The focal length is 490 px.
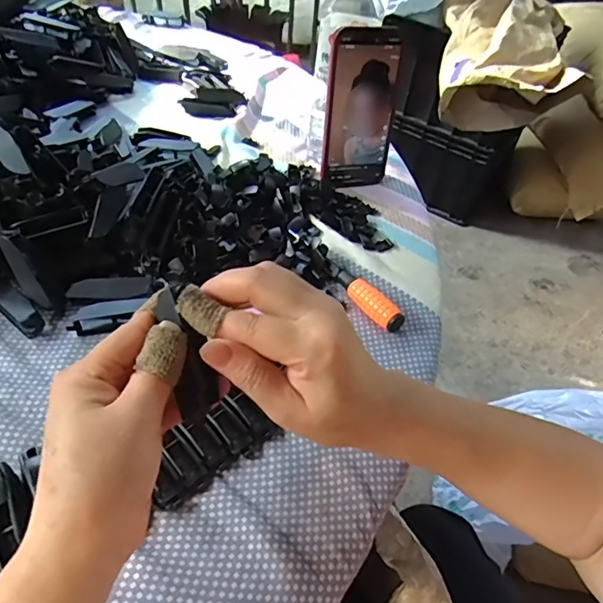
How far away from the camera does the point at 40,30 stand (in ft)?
2.131

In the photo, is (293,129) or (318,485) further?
(293,129)

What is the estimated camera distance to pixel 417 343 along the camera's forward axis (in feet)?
1.350

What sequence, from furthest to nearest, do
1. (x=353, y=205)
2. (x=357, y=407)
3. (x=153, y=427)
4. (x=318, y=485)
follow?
(x=353, y=205), (x=318, y=485), (x=357, y=407), (x=153, y=427)

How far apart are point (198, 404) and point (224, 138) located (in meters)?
0.432

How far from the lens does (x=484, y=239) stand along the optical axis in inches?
74.87

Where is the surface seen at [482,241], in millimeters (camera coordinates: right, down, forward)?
(695, -230, 1887)

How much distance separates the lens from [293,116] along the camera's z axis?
67.3cm

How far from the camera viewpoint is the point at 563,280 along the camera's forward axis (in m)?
1.753

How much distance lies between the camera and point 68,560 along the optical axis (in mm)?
186

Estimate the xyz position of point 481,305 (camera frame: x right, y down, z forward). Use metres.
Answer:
(0.594, 0.012, 1.621)

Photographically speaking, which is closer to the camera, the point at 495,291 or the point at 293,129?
the point at 293,129

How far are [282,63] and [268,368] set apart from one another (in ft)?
2.230

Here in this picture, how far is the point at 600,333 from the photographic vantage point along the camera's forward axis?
1.560 m

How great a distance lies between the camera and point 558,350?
1507 millimetres

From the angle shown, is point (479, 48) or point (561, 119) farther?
point (561, 119)

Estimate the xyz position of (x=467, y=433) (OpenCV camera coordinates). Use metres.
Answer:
(0.099, 0.079, 0.293)

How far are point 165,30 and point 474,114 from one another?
1034 mm

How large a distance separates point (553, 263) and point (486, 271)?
11.26 inches

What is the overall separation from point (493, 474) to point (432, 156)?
5.820 feet

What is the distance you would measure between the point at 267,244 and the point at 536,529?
307 millimetres

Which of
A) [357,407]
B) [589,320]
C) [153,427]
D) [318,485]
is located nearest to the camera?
[153,427]

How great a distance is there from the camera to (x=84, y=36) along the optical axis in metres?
0.686
